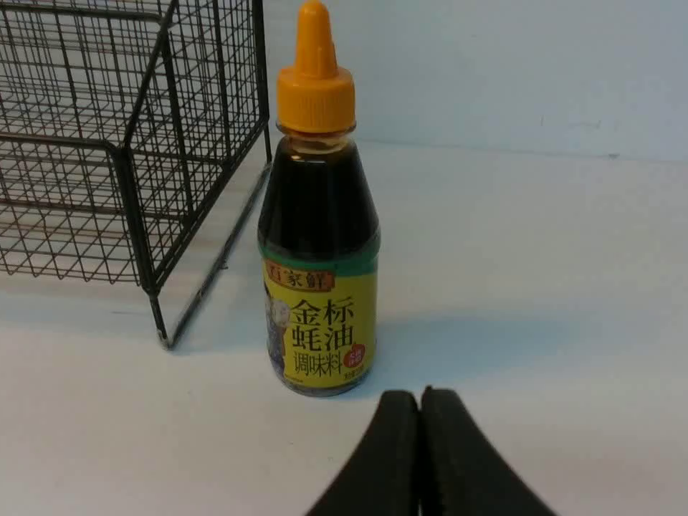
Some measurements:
The actual distance between the point at (287, 365) and the short bottle @ (319, 236) is close to ninety-two millimetres.
The actual distance between the point at (13, 339) and the point at (250, 401) is close to one hundred fifty-six millimetres.
The actual distance between the point at (656, 341) and the point at (105, 356) is close to three hundred thirty-six millimetres.
The actual distance between the point at (556, 482) and the point at (225, 345) is close to two hundred six millimetres.
